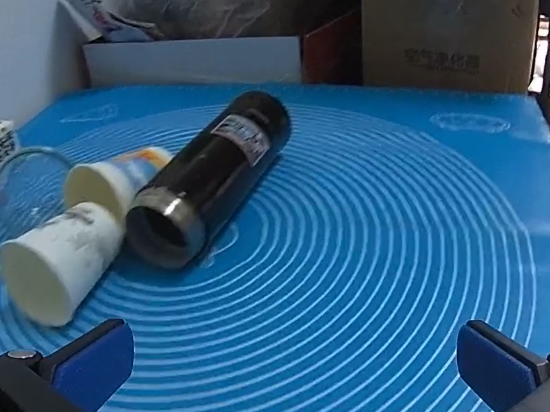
The depth of the black flask located at [210, 178] is 392mm.
Edge to edge, the black flask located at [210, 178] spans 68mm.
